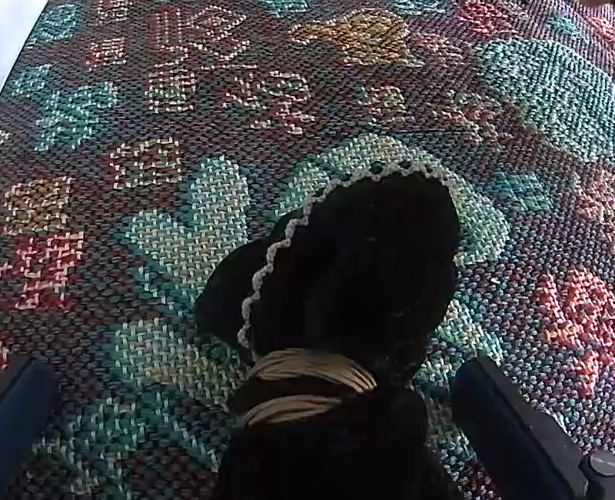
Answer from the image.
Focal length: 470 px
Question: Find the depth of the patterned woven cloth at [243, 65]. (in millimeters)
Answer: 178 millimeters

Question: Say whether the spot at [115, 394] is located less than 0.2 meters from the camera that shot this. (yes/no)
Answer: Yes

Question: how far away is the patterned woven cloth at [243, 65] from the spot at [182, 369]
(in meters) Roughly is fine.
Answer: 0.12 meters

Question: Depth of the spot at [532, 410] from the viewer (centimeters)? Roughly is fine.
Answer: 9 centimeters

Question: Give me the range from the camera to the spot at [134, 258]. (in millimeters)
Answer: 125 millimeters

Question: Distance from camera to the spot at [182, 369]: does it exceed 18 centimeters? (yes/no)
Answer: No

